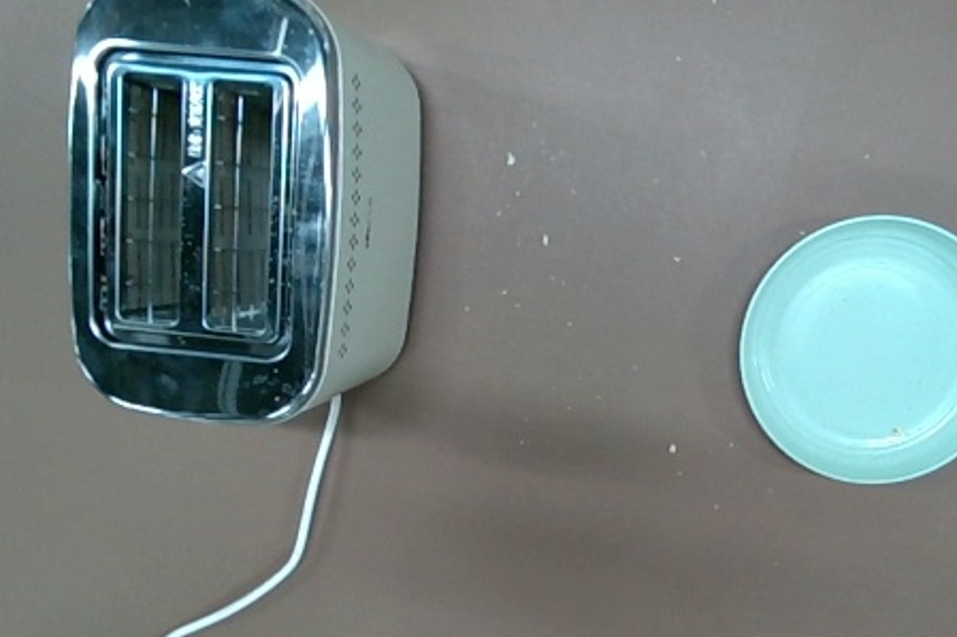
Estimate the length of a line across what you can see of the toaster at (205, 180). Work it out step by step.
Actual size ~ 21.3 cm
Edge pixels: (71, 180), (418, 180)
Apparent size = 418 - 71 = 347 px
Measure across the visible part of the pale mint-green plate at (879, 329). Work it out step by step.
Actual size ~ 19.8 cm
Edge pixels: (878, 216), (878, 482)
Apparent size = 482 - 216 = 266 px
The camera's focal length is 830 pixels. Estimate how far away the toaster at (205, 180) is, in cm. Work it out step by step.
Distance = focal length * actual size / apparent size = 830 * 21.3 / 347 = 50.9 cm
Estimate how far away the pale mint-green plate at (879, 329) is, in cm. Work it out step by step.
Distance = focal length * actual size / apparent size = 830 * 19.8 / 266 = 61.8 cm
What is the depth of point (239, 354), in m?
0.465
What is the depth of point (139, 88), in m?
0.455
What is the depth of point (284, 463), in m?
0.667
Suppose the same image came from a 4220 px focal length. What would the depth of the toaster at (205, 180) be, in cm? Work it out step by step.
Distance = focal length * actual size / apparent size = 4220 * 21.3 / 347 = 259.0 cm
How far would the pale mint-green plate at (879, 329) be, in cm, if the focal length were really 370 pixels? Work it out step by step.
Distance = focal length * actual size / apparent size = 370 * 19.8 / 266 = 27.5 cm
